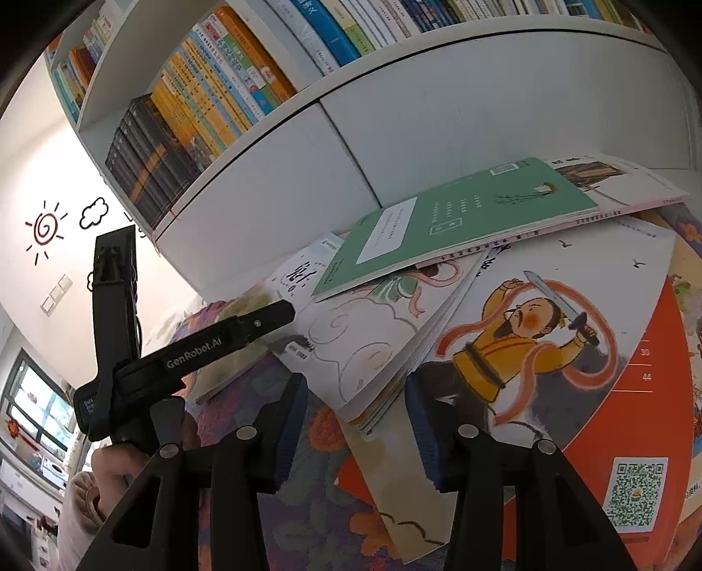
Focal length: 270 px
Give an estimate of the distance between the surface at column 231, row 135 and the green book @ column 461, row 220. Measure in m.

0.36 metres.

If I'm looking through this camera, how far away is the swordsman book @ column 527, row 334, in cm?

11 centimetres.

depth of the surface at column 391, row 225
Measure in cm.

24 centimetres.

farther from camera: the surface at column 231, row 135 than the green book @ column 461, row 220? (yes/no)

Yes.

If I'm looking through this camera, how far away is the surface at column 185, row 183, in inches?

15 inches.

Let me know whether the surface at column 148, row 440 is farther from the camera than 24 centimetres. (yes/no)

No.

